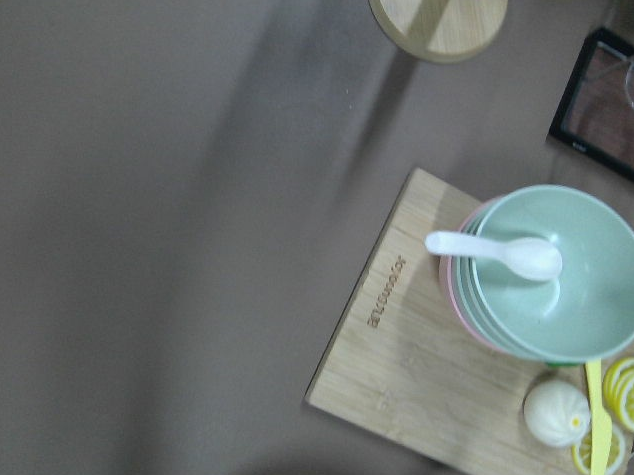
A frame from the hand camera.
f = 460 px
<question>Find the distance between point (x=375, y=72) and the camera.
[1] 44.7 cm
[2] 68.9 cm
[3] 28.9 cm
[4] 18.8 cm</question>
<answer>[1] 44.7 cm</answer>
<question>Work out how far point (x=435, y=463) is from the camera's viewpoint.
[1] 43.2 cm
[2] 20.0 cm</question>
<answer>[1] 43.2 cm</answer>
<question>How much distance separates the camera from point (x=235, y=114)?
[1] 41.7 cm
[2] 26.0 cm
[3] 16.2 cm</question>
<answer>[1] 41.7 cm</answer>
